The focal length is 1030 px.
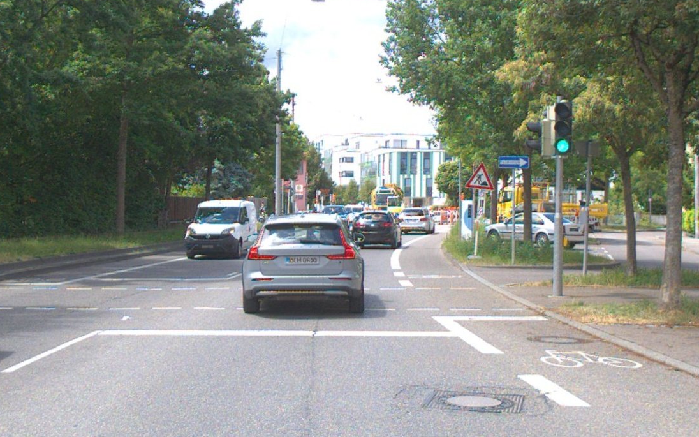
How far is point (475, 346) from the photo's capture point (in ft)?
38.9

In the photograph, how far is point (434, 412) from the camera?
8.01 m

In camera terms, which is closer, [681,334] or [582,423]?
[582,423]

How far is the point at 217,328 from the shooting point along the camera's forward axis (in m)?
13.6

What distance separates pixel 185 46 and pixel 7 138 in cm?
696

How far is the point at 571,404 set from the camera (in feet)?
27.7

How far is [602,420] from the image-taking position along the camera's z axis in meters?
7.84

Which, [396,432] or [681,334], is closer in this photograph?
[396,432]

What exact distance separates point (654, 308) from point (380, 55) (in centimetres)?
1903

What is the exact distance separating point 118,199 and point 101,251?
16.2m

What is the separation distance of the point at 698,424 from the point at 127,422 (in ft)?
13.8

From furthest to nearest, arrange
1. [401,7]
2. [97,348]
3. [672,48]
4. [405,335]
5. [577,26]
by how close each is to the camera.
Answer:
1. [401,7]
2. [672,48]
3. [577,26]
4. [405,335]
5. [97,348]

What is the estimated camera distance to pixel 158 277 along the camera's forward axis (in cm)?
2353

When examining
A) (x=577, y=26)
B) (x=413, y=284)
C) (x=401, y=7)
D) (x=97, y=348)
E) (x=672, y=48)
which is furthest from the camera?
(x=401, y=7)

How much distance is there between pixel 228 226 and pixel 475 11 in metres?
10.4

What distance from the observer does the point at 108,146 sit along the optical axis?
149ft

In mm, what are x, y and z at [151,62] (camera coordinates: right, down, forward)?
(-7004, -5267, 36014)

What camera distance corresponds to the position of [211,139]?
1949 inches

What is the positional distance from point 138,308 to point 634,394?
9.58 m

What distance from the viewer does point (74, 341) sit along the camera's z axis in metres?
12.2

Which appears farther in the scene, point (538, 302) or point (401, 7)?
point (401, 7)

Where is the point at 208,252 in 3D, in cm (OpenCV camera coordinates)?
(-457, 107, 3321)

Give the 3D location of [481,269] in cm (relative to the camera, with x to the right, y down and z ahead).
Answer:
(326, 120, 2580)
